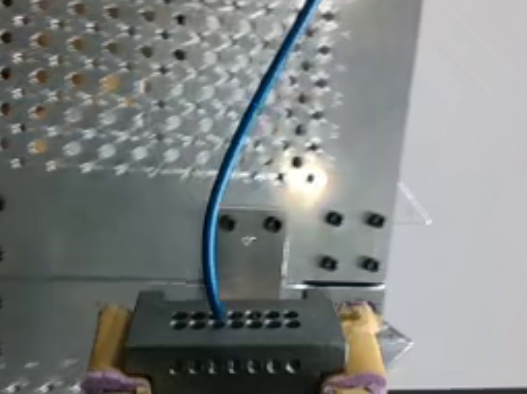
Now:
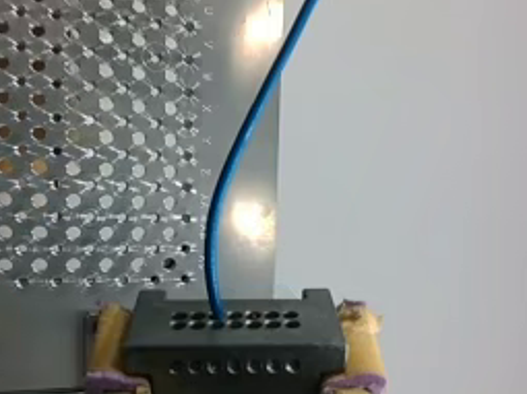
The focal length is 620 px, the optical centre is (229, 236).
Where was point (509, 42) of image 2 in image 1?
out of view
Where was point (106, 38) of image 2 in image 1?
out of view
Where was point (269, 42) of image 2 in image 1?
out of view
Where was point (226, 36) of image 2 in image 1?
out of view
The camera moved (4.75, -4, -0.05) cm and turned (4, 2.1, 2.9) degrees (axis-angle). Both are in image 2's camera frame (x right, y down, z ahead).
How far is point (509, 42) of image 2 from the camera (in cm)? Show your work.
Same point in image 1: out of view, so can't triangulate
Estimated depth: about 50.5 cm
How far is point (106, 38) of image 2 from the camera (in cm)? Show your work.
Same point in image 1: out of view, so can't triangulate
Estimated depth: about 38.6 cm
